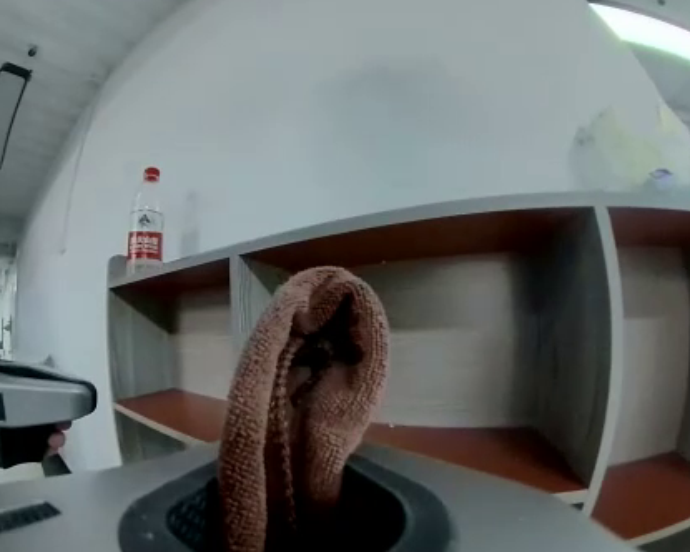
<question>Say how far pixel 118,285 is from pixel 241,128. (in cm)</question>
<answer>37.9 centimeters</answer>
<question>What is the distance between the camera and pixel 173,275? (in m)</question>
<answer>0.289 meters</answer>
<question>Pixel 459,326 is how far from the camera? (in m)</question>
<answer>0.289 meters</answer>
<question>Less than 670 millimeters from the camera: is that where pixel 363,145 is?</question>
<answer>yep</answer>
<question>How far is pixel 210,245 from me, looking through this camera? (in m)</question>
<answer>0.423 meters</answer>
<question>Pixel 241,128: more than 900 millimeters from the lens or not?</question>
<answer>nope</answer>
